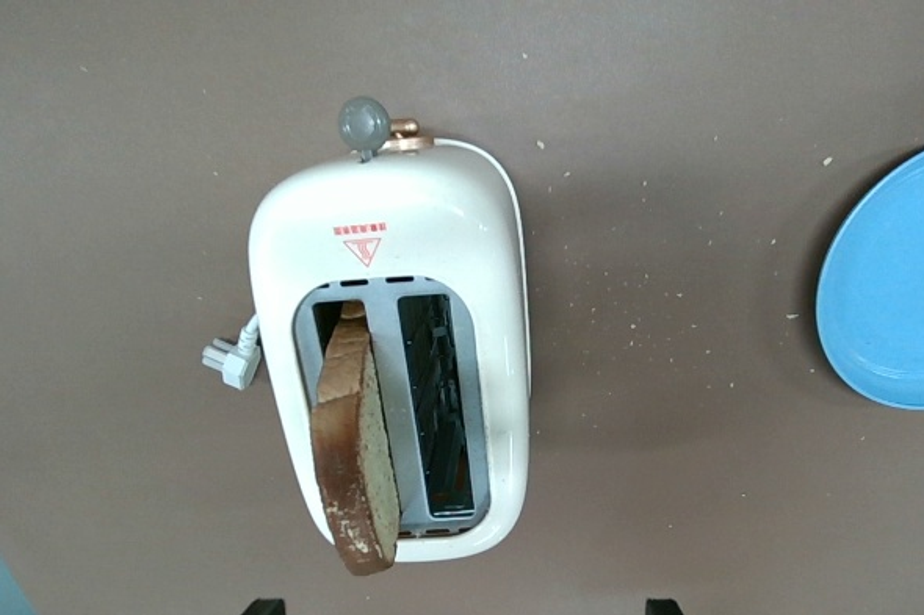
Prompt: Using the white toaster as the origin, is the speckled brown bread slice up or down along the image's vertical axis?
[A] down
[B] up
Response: A

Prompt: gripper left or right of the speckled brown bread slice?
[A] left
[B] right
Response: B

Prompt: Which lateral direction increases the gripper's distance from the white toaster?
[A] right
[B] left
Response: A

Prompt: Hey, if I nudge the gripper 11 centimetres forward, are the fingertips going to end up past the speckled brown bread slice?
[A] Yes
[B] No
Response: A

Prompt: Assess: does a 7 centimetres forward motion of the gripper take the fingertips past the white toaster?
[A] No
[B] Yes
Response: A

